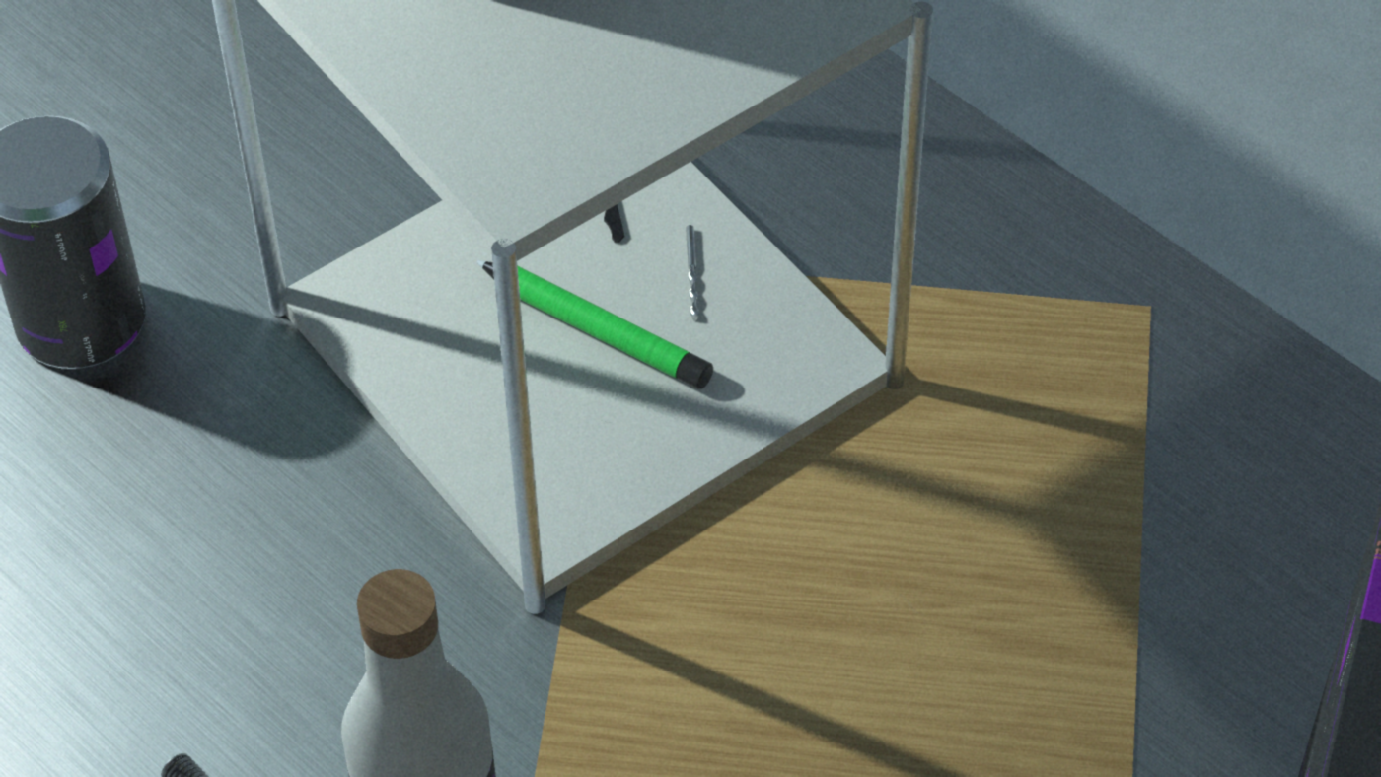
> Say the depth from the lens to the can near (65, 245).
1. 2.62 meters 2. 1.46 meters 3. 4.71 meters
2.
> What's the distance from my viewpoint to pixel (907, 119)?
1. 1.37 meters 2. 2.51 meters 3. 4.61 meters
1.
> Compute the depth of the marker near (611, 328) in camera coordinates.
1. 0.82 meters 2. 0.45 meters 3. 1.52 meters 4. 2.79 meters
3.
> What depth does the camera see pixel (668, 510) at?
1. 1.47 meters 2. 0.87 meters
1.
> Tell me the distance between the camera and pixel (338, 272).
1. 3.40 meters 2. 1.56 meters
2.
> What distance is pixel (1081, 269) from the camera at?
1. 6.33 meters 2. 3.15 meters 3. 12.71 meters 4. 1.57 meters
4.
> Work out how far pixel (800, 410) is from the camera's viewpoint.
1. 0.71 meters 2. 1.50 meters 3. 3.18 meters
2.
